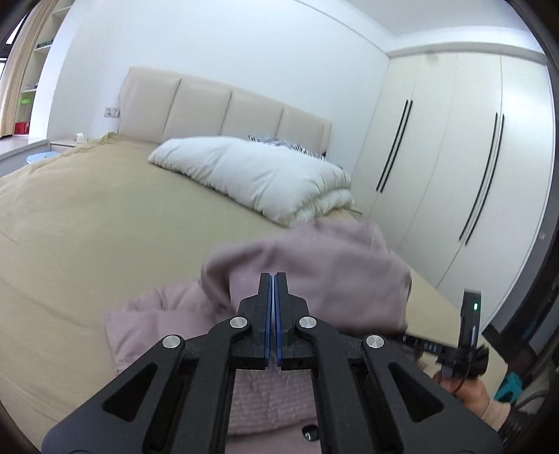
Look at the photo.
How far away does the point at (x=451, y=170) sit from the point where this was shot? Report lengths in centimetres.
The camera is 119.7 cm from the point at (x=451, y=170).
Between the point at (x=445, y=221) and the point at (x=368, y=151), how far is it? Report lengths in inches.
Just about 48.1 in.
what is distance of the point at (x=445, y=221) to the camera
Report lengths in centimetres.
122.7 cm.
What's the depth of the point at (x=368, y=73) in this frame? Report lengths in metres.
It's about 1.839 m away.
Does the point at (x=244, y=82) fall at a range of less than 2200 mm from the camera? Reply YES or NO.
YES
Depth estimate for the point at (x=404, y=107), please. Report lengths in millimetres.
Its depth is about 1662 mm.
